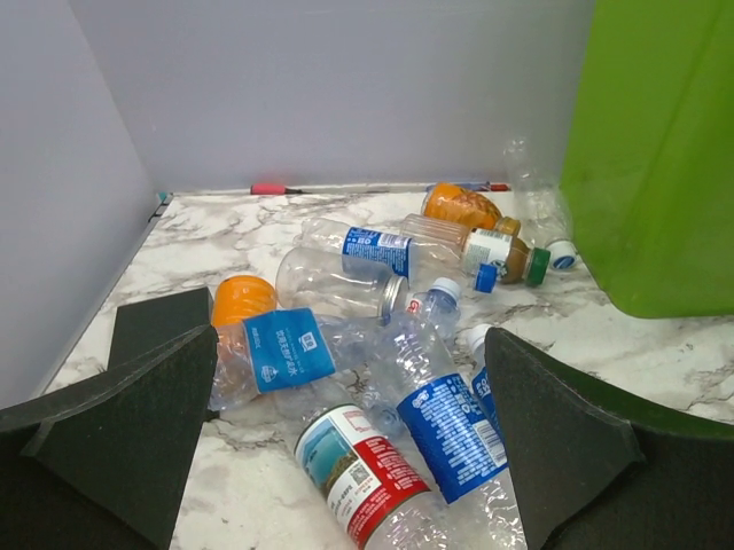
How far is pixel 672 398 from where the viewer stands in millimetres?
405

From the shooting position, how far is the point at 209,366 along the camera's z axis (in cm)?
14.2

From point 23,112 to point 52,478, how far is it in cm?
56.5

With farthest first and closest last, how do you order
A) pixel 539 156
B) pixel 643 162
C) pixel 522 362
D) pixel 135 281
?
pixel 539 156 → pixel 135 281 → pixel 643 162 → pixel 522 362

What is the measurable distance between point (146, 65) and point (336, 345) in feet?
1.601

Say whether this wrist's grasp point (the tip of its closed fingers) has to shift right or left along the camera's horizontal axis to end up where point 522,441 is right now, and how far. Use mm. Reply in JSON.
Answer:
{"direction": "right", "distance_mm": 45}

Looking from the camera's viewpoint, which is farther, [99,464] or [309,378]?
[309,378]

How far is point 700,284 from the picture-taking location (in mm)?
438

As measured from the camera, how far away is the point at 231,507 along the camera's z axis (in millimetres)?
357

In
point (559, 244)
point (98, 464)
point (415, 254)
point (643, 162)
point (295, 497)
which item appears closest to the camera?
point (98, 464)

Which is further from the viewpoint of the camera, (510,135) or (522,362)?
(510,135)

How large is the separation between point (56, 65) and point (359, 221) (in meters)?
0.410

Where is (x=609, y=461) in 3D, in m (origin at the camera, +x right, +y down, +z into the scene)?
(0.039, 0.030, 0.073)

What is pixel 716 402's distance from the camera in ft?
1.309

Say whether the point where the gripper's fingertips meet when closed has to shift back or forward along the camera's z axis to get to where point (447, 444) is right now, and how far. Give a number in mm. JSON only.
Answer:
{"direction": "forward", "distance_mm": 163}

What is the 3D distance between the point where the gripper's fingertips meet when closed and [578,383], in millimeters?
74

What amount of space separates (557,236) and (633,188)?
142 millimetres

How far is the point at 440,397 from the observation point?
0.327m

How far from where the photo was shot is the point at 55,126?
525 millimetres

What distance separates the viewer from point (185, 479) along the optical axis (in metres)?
0.124

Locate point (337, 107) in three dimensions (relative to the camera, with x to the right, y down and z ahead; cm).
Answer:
(-4.6, -24.4, 62.9)

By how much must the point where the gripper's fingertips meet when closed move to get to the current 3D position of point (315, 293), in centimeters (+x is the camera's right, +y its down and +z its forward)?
(-5.0, -0.5, 31.8)

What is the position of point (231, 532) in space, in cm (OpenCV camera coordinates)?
(-10.8, 19.5, 34.4)

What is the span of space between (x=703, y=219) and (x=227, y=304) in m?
0.434

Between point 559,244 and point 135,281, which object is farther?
point 135,281

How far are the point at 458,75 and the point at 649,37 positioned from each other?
0.254 m

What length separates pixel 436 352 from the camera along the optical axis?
356mm
